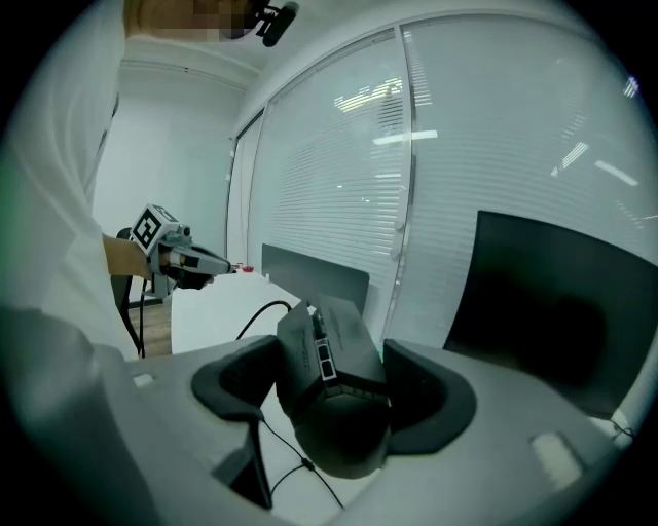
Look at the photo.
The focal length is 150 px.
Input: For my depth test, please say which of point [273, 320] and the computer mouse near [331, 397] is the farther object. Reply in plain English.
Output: Between point [273, 320] and the computer mouse near [331, 397], the object deeper in the scene is point [273, 320].
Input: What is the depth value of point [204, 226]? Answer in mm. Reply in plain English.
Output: Point [204, 226] lies at roughly 1686 mm from the camera.
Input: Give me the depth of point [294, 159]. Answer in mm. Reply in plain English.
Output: Point [294, 159] appears at a camera distance of 841 mm.
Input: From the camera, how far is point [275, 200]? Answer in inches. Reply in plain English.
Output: The z-distance from the camera to point [275, 200] is 38.6 in.
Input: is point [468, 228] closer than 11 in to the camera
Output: nope
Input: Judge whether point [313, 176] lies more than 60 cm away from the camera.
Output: yep
